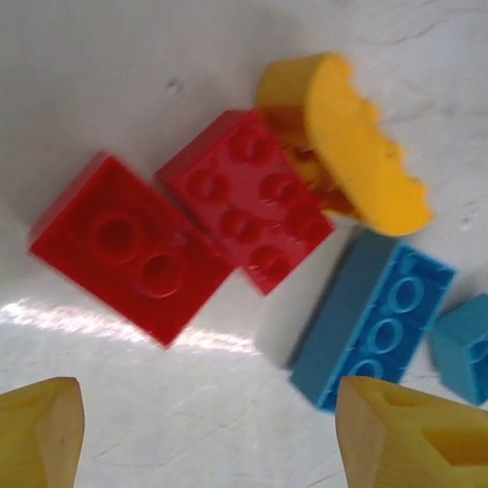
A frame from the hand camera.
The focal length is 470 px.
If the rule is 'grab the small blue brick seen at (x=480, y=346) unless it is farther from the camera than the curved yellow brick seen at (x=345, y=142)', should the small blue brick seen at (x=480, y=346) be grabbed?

no

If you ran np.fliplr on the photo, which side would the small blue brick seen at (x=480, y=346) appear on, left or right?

left

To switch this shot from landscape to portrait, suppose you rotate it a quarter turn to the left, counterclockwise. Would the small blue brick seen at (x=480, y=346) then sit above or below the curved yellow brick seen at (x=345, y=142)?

above

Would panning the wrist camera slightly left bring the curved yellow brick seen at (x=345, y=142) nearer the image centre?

no

